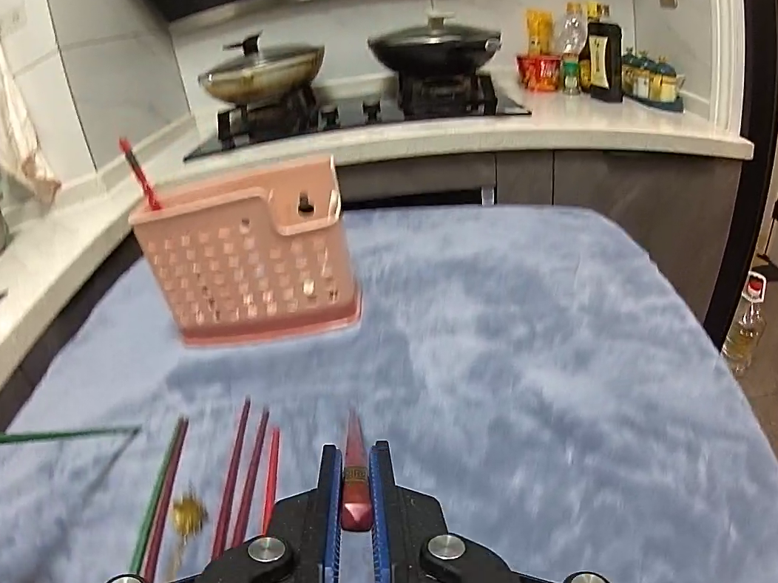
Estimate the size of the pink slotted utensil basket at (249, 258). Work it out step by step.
True span ≈ 16.2 cm
Opposite edges: (227, 175), (262, 341)
Span in pixels = √((262 - 227)² + (341 - 175)²) = 170 px
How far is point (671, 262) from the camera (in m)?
0.900
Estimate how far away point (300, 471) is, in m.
0.303
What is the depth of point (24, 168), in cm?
73.3
